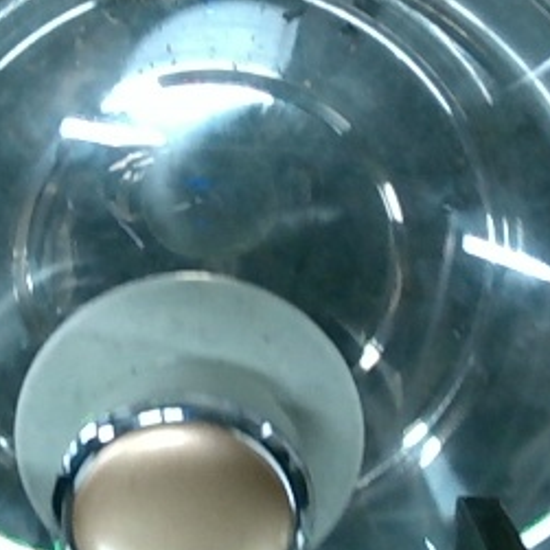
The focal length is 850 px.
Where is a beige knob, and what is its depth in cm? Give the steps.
Position in the image: (185, 520)
Edges: (70, 530), (291, 511)
Size in the image = √((291 - 70)² + (530 - 511)²) = 222 px
True size ≈ 3.7 cm
Depth = focal length · true size / size in the image = 850 · 3.7 / 222 = 14.2 cm
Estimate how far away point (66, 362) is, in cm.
16.2
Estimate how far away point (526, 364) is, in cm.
22.4
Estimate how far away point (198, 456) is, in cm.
14.1
